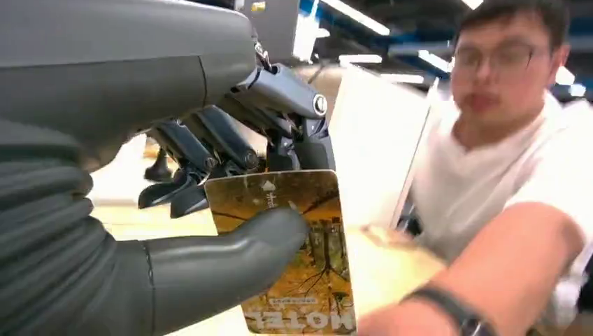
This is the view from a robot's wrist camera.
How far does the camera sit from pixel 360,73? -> ~431 mm
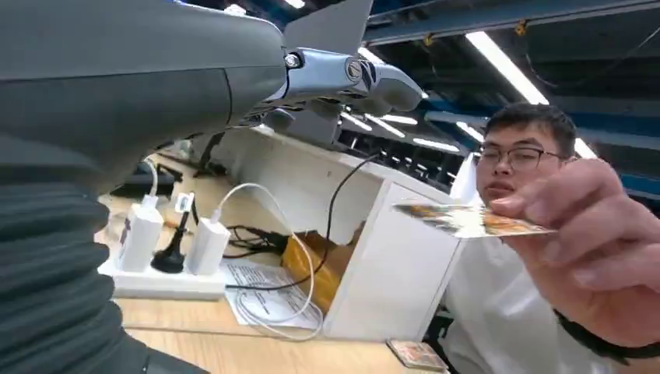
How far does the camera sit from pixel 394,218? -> ~478 mm
